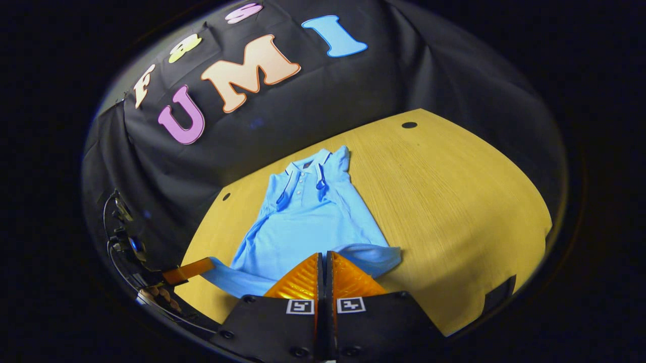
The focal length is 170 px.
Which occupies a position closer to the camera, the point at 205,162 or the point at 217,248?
the point at 217,248

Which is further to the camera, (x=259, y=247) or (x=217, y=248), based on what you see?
(x=217, y=248)

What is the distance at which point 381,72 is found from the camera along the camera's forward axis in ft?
1.47

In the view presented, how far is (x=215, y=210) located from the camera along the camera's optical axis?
0.60 metres

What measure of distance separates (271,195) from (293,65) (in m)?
0.53

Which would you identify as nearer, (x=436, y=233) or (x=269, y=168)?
(x=436, y=233)

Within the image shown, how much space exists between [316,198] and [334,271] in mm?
275

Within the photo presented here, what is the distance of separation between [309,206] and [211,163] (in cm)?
56.6

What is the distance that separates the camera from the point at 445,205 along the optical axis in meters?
0.22

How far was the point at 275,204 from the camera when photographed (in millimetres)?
411

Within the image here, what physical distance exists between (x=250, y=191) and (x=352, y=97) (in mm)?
563

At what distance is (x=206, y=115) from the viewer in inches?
19.10

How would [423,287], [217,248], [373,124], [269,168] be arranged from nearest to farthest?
1. [423,287]
2. [217,248]
3. [373,124]
4. [269,168]

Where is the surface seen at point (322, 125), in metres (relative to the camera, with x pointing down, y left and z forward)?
(-0.263, 0.001, 0.589)

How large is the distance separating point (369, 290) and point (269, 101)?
2.117 feet

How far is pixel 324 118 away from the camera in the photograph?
0.57 m

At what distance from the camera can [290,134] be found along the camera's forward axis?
0.60 meters

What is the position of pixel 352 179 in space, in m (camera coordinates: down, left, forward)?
(-0.015, -0.069, 0.380)

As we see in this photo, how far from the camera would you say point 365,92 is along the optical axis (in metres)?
0.51

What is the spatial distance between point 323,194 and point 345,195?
0.05 m

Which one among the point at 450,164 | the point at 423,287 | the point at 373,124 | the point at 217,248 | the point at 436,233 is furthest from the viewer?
the point at 373,124

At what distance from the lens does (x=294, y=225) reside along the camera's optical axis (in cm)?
34.1

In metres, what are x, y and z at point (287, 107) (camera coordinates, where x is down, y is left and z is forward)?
(-0.329, 0.133, 0.528)
